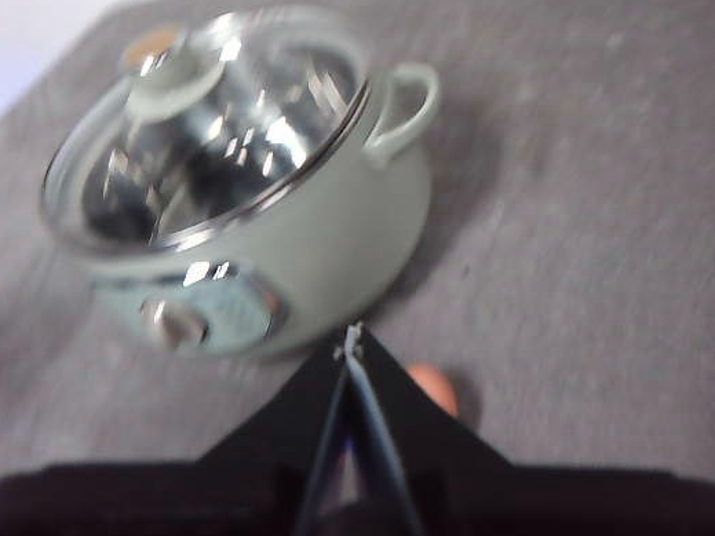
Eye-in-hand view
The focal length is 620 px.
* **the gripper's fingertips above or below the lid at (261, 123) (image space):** below
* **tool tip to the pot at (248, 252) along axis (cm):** 19.1
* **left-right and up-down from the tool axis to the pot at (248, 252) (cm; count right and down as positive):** [-5.4, 6.3]
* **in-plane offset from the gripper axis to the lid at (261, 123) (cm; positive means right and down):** [-7.1, 3.4]
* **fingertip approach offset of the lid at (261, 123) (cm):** 38.6
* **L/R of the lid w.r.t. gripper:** left
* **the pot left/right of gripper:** left
